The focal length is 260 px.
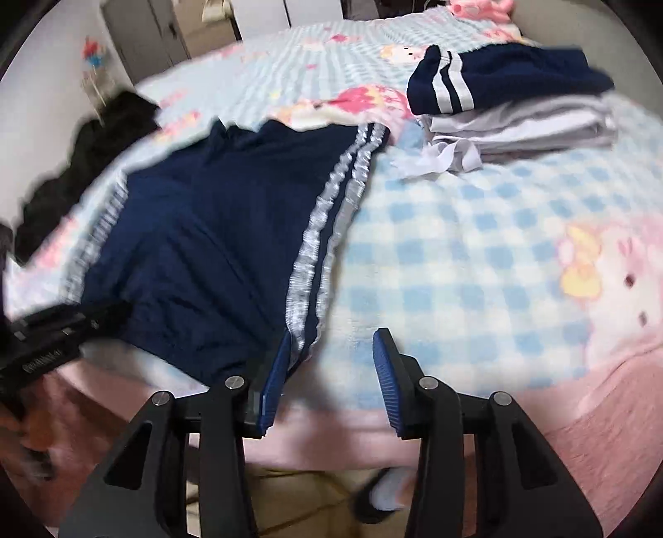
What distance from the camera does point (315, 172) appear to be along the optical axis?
19.6 centimetres

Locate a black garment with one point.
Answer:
[83,166]

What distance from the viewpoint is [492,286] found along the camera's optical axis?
4.73 inches

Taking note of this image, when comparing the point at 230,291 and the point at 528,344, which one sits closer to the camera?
the point at 528,344

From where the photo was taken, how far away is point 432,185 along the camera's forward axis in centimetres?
16.2

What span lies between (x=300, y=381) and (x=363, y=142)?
0.647 ft

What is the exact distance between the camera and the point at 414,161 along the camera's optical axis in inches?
7.25

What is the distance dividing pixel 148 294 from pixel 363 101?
1.062 feet

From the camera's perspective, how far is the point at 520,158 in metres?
0.15

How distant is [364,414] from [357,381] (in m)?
0.02

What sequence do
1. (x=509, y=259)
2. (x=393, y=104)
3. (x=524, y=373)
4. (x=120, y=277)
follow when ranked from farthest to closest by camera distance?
(x=393, y=104), (x=120, y=277), (x=509, y=259), (x=524, y=373)

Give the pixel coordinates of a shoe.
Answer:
(383, 495)

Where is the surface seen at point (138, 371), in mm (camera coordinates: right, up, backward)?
(-141, -74, -138)

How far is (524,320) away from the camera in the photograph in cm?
10.5

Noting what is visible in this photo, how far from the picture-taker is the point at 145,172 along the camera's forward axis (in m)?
0.27

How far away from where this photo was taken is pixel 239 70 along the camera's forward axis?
52.8 cm

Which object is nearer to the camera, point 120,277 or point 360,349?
point 360,349

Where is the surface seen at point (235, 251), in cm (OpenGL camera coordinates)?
(-6.4, 1.3, -16.3)

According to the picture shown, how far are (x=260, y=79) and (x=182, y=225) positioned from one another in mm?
424
